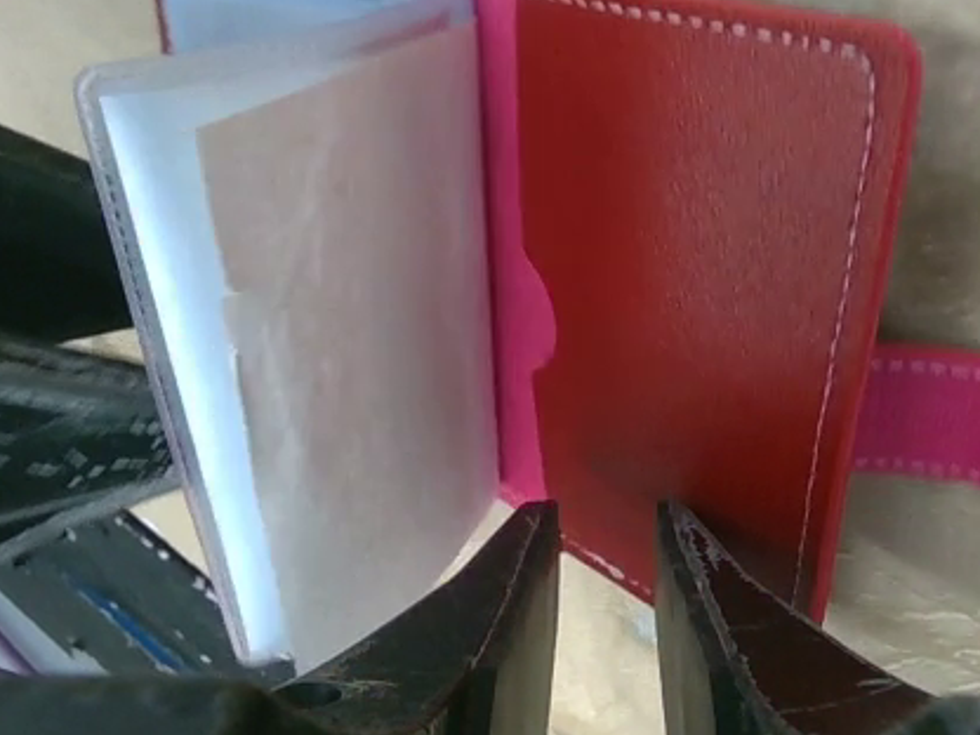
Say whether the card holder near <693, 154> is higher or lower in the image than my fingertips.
In the image, the card holder near <693, 154> appears higher than the fingertips.
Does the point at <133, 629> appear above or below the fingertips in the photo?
The point at <133, 629> appears below the fingertips in the photo.
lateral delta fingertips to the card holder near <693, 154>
Relative to the jaws, the side-to-side position of the card holder near <693, 154> is 1.2 cm right.
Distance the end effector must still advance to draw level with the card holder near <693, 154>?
To be level with the card holder near <693, 154>, the gripper must still advance 2.1 cm.
